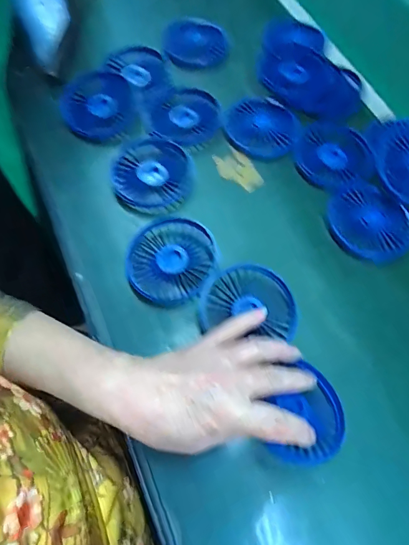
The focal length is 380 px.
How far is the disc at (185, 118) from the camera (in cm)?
45.0
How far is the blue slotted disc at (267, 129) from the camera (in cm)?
45.5
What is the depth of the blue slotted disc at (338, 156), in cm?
44.1
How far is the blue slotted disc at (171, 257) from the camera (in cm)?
37.2
